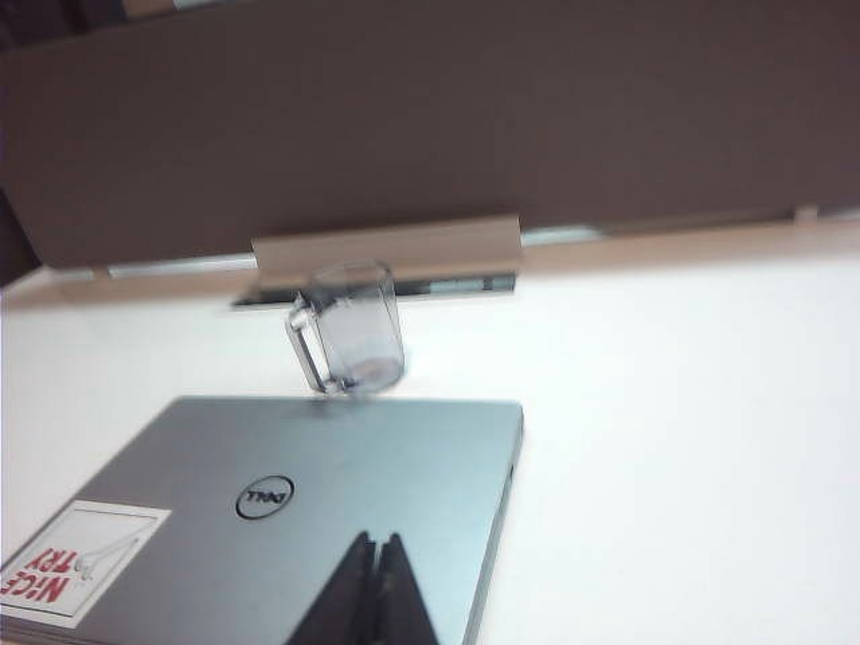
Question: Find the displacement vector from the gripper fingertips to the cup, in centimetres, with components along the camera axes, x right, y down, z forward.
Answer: (-6.5, -5.1, 40.2)

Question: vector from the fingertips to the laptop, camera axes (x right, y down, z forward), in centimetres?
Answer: (-13.8, 10.1, 30.6)

